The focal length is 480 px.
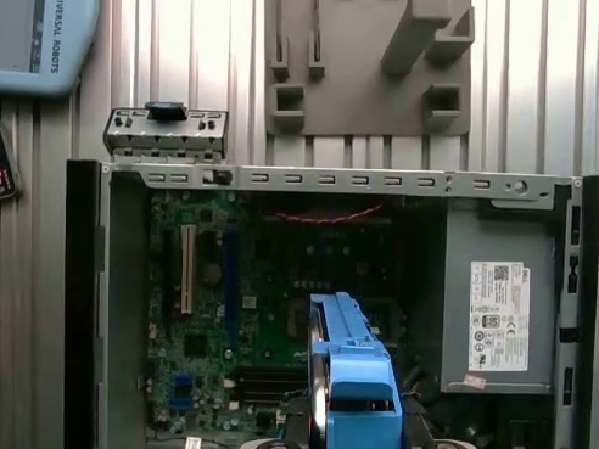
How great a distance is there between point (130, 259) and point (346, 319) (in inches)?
10.39

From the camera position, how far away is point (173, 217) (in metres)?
0.478

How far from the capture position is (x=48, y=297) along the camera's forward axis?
496mm

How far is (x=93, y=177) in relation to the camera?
0.323m

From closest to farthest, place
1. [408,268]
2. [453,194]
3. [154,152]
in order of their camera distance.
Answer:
1. [453,194]
2. [154,152]
3. [408,268]

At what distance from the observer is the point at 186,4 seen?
49.6cm

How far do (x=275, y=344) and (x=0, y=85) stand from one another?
36.2 cm

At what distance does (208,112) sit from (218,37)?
0.527ft

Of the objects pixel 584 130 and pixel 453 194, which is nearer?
pixel 453 194

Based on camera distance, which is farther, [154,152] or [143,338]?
[143,338]

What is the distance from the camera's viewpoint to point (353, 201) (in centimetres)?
33.6

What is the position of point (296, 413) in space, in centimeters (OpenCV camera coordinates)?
(-0.1, 5.6, 14.0)

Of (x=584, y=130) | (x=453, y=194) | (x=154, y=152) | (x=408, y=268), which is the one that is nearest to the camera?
(x=453, y=194)

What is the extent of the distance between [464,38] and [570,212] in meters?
0.210

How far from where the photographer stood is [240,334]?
0.475 metres

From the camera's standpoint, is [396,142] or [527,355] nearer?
[527,355]

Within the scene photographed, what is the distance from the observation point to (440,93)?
455 millimetres

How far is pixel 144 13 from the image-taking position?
497 millimetres

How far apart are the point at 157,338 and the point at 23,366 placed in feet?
0.489

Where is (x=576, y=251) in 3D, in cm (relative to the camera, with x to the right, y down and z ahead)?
(18.9, 1.8, 32.0)

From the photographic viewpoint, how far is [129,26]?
0.497 meters

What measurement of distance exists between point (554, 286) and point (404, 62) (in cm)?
24.5

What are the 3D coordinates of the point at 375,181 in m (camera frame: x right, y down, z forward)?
(0.050, -0.028, 0.318)
